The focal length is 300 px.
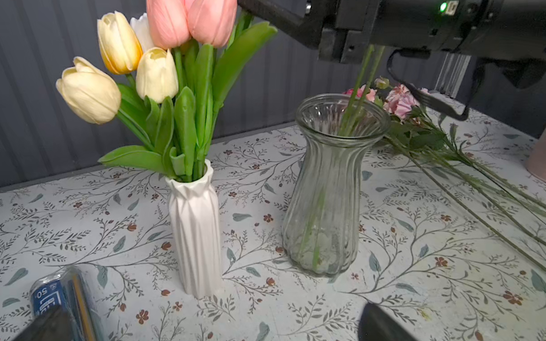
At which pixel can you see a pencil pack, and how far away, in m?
[70, 297], 0.319 m

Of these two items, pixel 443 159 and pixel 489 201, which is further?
pixel 443 159

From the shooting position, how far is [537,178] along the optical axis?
0.647m

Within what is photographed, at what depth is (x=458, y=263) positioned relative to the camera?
1.606ft

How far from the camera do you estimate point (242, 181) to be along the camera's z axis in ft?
1.917

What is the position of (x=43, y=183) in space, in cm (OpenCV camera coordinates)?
(-46.1, 2.6, 53.4)

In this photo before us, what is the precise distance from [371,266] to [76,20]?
587 mm

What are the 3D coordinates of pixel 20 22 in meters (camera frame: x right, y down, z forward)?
(-0.409, -0.226, 0.407)

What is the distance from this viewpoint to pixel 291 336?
38.5 centimetres

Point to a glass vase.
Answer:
[326, 195]

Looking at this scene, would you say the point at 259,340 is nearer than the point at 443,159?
Yes

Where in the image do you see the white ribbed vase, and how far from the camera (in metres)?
(196, 232), 0.326 metres

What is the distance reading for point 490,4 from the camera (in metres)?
0.188

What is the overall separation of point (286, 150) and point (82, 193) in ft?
1.392

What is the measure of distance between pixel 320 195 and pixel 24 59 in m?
0.523

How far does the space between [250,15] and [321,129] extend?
179 millimetres

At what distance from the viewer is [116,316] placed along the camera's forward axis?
37.2 centimetres

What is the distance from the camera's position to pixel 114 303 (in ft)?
1.255

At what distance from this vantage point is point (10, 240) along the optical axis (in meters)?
0.432

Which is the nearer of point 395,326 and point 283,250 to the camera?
point 395,326
